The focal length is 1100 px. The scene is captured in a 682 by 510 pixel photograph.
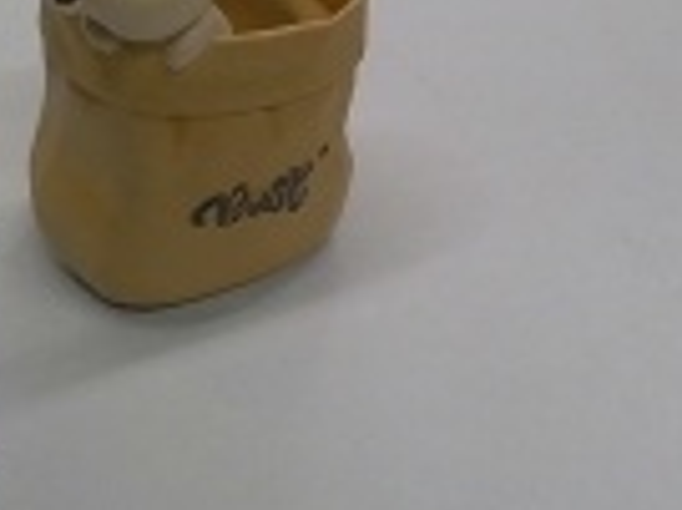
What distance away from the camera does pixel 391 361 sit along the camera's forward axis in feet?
0.90

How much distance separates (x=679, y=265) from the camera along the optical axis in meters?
0.32

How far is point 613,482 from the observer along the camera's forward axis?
0.25 metres

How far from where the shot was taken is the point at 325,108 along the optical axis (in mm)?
267

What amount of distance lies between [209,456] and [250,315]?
46mm

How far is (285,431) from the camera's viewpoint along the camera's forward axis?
25.5 centimetres

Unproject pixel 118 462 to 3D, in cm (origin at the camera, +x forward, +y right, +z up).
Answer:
(24.4, -4.9, -4.5)

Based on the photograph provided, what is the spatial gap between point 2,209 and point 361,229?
0.10m

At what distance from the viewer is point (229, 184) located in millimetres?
260

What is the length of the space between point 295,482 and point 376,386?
35mm

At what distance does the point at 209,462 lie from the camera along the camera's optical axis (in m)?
0.25

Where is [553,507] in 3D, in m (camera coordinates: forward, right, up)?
(0.246, 0.047, -0.056)

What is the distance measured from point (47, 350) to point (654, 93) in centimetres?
23.3

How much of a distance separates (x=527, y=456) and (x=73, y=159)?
12.8cm

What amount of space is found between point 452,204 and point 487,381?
2.77 inches

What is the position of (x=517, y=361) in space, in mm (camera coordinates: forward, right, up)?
(279, 45, -27)

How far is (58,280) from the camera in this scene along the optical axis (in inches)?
11.22

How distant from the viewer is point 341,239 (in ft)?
1.01
